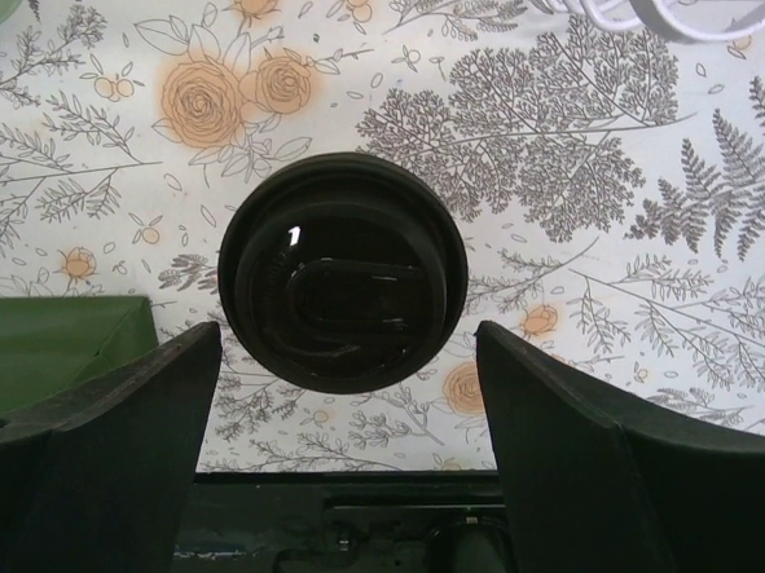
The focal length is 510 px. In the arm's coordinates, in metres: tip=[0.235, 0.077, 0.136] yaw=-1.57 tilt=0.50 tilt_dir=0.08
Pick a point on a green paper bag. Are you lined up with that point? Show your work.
Green paper bag: pixel (9, 353)
Where the gripper would land: (350, 303)
Gap right in the image ~ -0.163 m
Gap up in the image ~ -0.052 m
Image right, in the arm's axes = (cos(yaw), sin(yaw)) = (cos(-1.57), sin(-1.57)) = (0.001, -1.000)
Image up, in the arm's axes = (-sin(yaw), cos(yaw)) = (1.000, 0.001)
Move = gap right * image right + gap up * image up = -0.163 * (0.001, -1.000) + (-0.052) * (1.000, 0.001) = (-0.052, 0.163) m
New position = tip + move = (0.235, 0.077) + (-0.052, 0.163) = (0.183, 0.240) m
Length of the move = sqrt((-0.052)**2 + 0.163**2) = 0.171 m
Lined up (within 0.02 m)? 0.171 >= 0.02, so no
